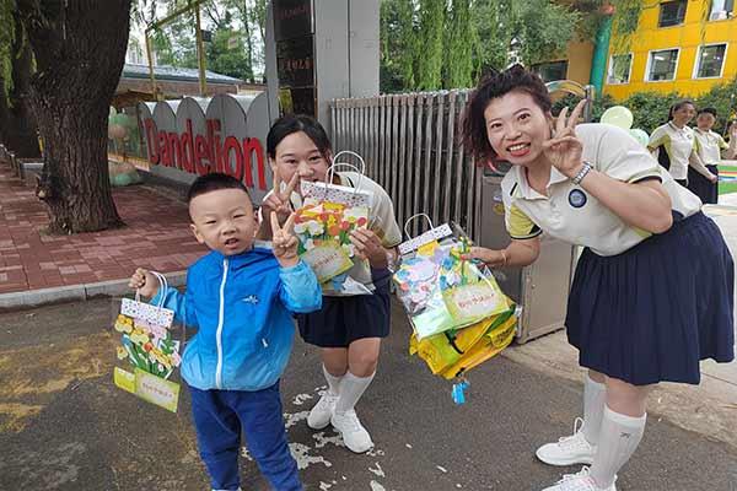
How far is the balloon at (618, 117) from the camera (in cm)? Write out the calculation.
Opposite edges: (602, 113), (633, 122)
Physical size ≈ 31.0 cm
Size in the image = sqrt((633 - 602)^2 + (122 - 113)^2) = 32 px
Focal length ≈ 480 px
Distance from the camera = focal length * physical size / size in the image = 480 * 31.0 / 32 = 465.0 cm
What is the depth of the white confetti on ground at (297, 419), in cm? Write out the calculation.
Opposite edges: (283, 415), (309, 411)
Physical size ≈ 13.8 cm
Size in the image = sqrt((309 - 283)^2 + (415 - 411)^2) = 26 px
Distance from the camera = focal length * physical size / size in the image = 480 * 13.8 / 26 = 254.8 cm
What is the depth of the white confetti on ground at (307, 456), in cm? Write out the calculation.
Opposite edges: (293, 442), (328, 467)
Physical size ≈ 19.6 cm
Size in the image = sqrt((328 - 293)^2 + (467 - 442)^2) = 43 px
Distance from the camera = focal length * physical size / size in the image = 480 * 19.6 / 43 = 218.8 cm
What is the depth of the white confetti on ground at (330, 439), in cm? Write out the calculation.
Opposite edges: (312, 438), (341, 437)
Physical size ≈ 14.2 cm
Size in the image = sqrt((341 - 312)^2 + (438 - 437)^2) = 29 px
Distance from the camera = focal length * physical size / size in the image = 480 * 14.2 / 29 = 235.0 cm
